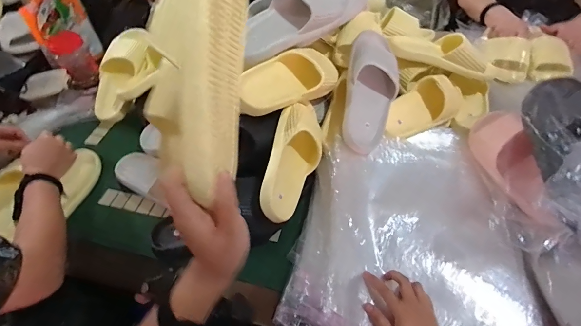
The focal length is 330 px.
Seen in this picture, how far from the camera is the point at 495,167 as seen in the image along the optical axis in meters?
0.56

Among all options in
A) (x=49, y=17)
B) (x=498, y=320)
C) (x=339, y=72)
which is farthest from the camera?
(x=49, y=17)

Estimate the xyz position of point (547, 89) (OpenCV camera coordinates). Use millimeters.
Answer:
(416, -119, 539)

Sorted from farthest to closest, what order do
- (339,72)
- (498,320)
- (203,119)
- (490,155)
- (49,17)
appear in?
(49,17) → (339,72) → (490,155) → (498,320) → (203,119)

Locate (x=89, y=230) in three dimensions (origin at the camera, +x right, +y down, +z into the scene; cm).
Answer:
(-40.2, 13.5, 66.5)

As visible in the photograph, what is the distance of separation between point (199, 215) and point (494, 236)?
483 millimetres

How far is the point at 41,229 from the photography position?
550 mm

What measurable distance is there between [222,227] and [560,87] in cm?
56.4

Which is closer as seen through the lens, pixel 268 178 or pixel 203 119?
pixel 203 119

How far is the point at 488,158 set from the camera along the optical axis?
0.58m

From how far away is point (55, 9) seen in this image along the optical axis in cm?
87.8

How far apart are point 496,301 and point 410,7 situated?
3.738 feet

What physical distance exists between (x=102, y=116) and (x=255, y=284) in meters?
0.56

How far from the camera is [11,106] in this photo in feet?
2.81

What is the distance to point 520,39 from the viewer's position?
80.9 cm

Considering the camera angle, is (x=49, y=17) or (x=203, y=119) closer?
(x=203, y=119)

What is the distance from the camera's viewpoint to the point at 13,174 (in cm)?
69.9

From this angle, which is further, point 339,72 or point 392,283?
point 339,72

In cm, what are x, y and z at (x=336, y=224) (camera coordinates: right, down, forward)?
(7.6, 10.2, 55.7)

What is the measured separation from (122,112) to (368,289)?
68.4cm

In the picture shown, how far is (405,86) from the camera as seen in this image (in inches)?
30.36

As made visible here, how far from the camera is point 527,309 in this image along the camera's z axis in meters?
0.47

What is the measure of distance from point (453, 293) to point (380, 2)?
1.07 m
